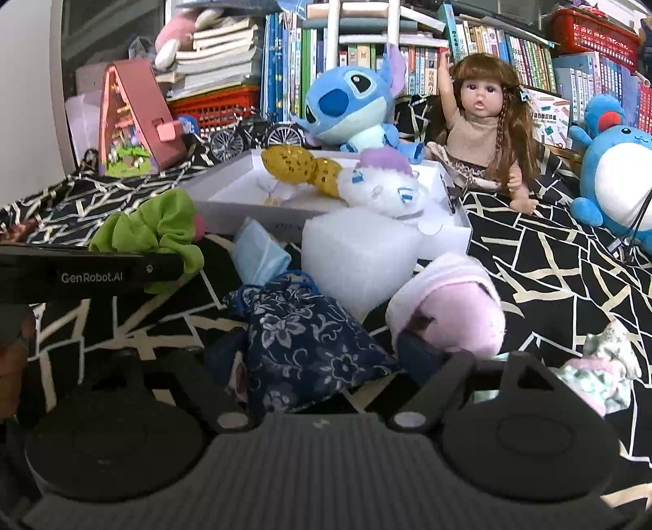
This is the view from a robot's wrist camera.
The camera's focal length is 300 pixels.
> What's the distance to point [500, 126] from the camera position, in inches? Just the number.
14.1
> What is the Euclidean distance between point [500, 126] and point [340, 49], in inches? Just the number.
12.6
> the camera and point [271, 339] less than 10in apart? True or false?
True
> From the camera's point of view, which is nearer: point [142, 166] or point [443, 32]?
point [443, 32]
